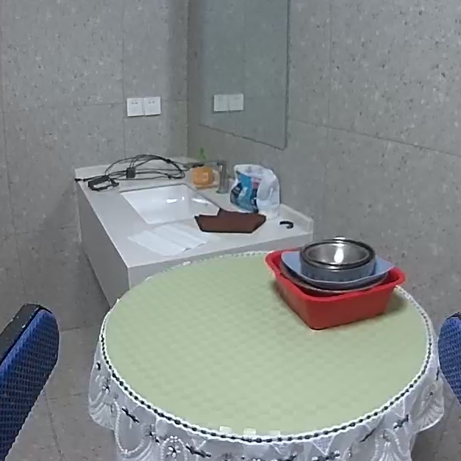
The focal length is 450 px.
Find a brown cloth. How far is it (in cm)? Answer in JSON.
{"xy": [231, 223], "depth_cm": 146.4}
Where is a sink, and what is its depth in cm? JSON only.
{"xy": [165, 204], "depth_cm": 175.6}
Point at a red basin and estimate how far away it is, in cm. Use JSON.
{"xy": [341, 304], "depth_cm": 73.0}
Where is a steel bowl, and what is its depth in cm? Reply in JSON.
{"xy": [337, 255], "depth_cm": 83.2}
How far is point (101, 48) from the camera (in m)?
2.059
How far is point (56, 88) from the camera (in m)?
1.996
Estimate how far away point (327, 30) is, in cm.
126.1
